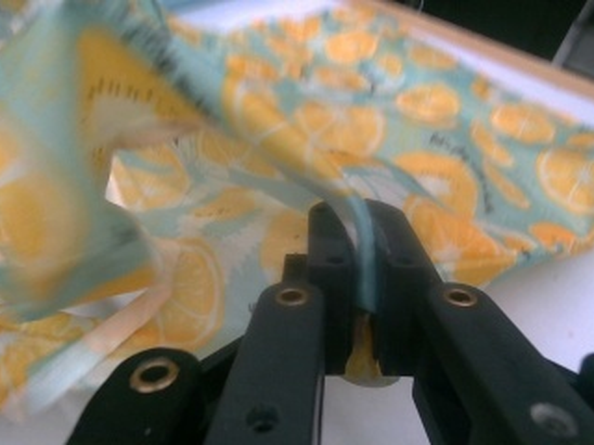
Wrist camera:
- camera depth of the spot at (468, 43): 47.4 centimetres.
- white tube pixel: Not in frame.
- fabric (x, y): (448, 121)
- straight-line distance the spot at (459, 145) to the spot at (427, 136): 2.5 centimetres.
